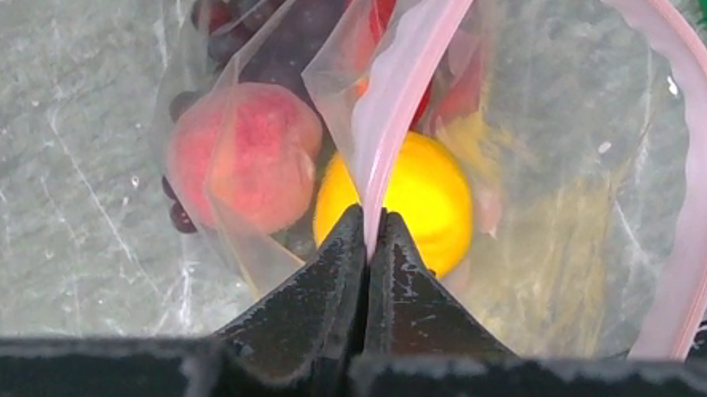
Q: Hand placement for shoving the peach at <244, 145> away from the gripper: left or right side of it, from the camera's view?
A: right
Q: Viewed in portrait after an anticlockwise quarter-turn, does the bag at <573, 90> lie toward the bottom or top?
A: top
